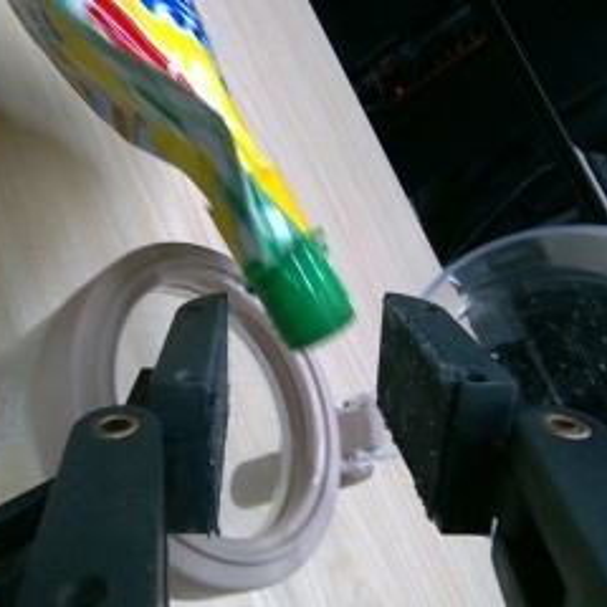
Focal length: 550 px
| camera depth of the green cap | 0.105 metres |
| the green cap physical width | 0.015 metres |
